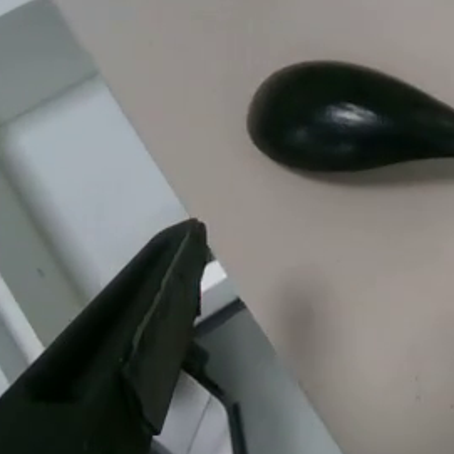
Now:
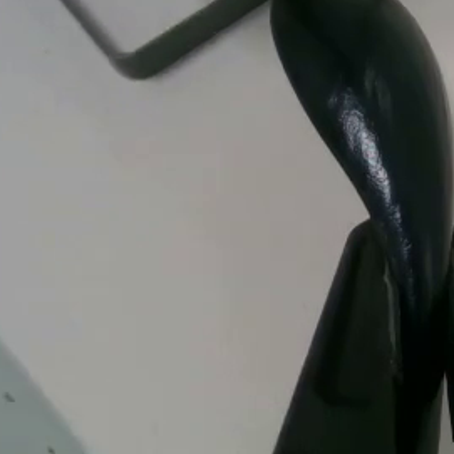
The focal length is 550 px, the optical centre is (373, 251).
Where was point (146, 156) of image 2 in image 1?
[250, 9]
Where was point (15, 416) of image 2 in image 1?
[44, 289]
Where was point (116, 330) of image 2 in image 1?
[211, 137]
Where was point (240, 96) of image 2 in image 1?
out of view
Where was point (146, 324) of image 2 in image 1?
[235, 137]
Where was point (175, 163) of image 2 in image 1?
[272, 19]
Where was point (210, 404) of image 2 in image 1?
[277, 205]
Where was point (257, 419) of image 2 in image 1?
[312, 223]
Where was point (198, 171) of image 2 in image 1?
[289, 28]
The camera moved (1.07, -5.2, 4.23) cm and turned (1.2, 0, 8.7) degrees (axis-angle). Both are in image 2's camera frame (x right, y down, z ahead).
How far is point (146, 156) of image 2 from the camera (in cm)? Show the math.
Match in image 1: (250, 9)
Lens distortion: small
Corrected for the turn = (250, 9) rotated by (-1.2, 0, -8.7) degrees = (217, 44)
Parallax in y = 44 − 156 = -112 px
Pixels from centre = 44 − 251 = -207 px
Depth = (focal length × move down − pixels from centre × move ahead) / parallax = (550 × (-5.2) − (-207) × 4.23) / (-112) = (-2860 − (-875.61)) / (-112) = -1984.39 / (-112) = 17.7 cm
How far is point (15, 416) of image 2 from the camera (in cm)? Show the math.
Match in image 1: (44, 289)
Lens distortion: small
Corrected for the turn = (44, 289) rotated by (-1.2, 0, -8.7) degrees = (54, 350)
Parallax in y = 350 − 416 = -66 px
Pixels from centre = 350 − 251 = 99 px
Depth = (focal length × move down − pixels from centre × move ahead) / parallax = (550 × (-5.2) − 99 × 4.23) / (-66) = (-2860 − 418.77) / (-66) = -3278.77 / (-66) = 49.7 cm
